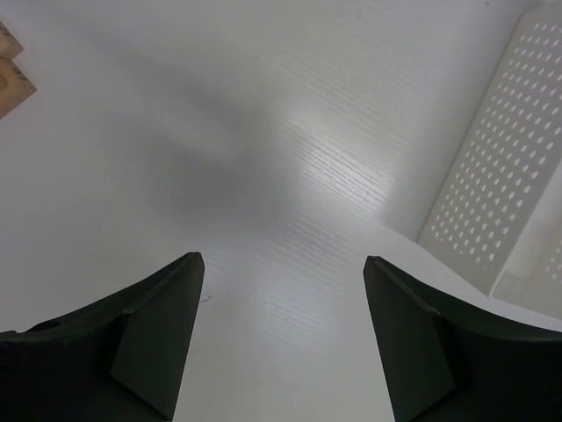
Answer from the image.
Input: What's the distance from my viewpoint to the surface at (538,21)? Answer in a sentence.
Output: From where the picture was taken, the surface at (538,21) is about 244 millimeters away.
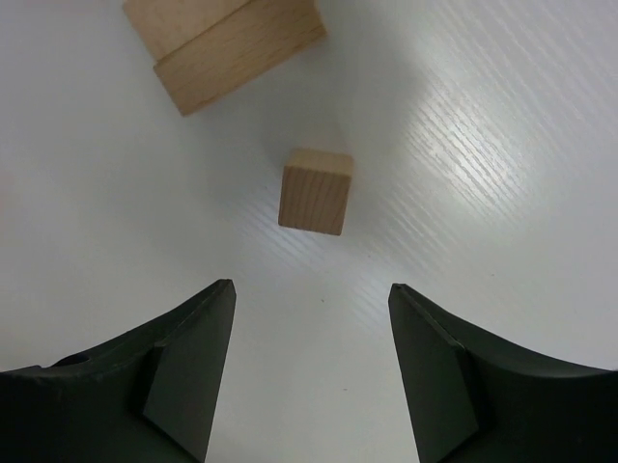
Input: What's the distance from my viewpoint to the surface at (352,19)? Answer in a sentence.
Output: From where the picture was taken, the surface at (352,19) is about 161 millimeters away.
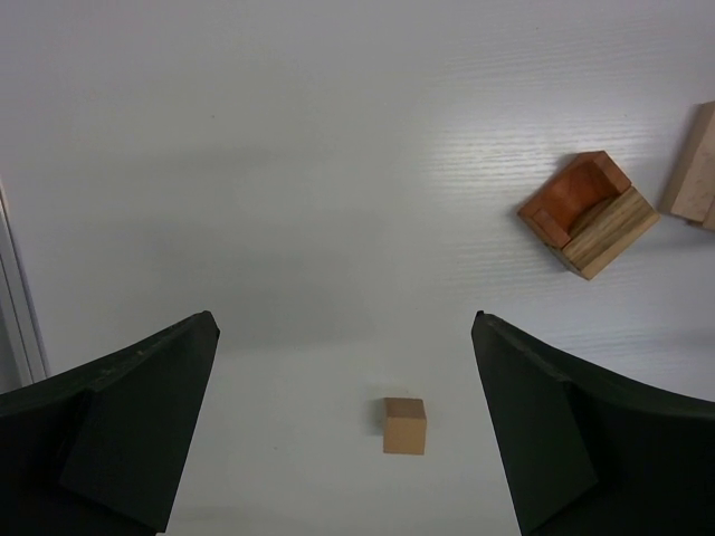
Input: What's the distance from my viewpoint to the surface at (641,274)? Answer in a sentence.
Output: From where the picture was taken, the surface at (641,274) is about 313 millimeters away.
